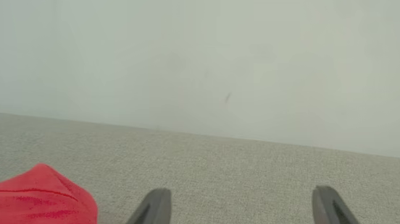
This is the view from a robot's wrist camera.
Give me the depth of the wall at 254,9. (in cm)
It's 54.4 centimeters away.
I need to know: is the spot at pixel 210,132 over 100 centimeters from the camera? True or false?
false
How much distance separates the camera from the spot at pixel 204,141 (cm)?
The spot at pixel 204,141 sits about 42.2 centimeters away.
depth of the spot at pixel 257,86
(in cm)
The spot at pixel 257,86 sits about 57.4 centimeters away.
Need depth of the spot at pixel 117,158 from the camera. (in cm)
37.5 centimeters or so.
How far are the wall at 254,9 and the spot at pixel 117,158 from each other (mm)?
Somewhere around 303 millimeters.
